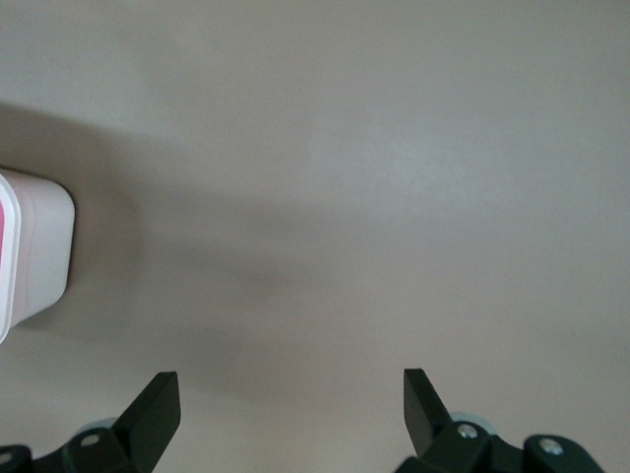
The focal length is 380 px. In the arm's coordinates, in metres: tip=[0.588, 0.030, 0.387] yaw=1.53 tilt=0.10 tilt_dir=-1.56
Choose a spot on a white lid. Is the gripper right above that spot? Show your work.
White lid: pixel (10, 206)
Where the gripper would land: (333, 246)
Offset right in the image ≈ -0.357 m
Offset up in the image ≈ 0.066 m
Image right, in the arm's axes = (cos(yaw), sin(yaw)) = (cos(1.53), sin(1.53)) = (0.041, 0.999)
Image up, in the arm's axes = (-sin(yaw), cos(yaw)) = (-0.999, 0.041)
Move = offset right × image right + offset up × image up = -0.357 × (0.041, 0.999) + 0.066 × (-0.999, 0.041) = (-0.081, -0.354) m
Goal = tip + move = (0.588, 0.030) + (-0.081, -0.354) = (0.507, -0.324) m
Length of the move = √((-0.081)² + (-0.354)²) = 0.363 m
Lined up (within 0.02 m)? 0.363 ≥ 0.02, so no
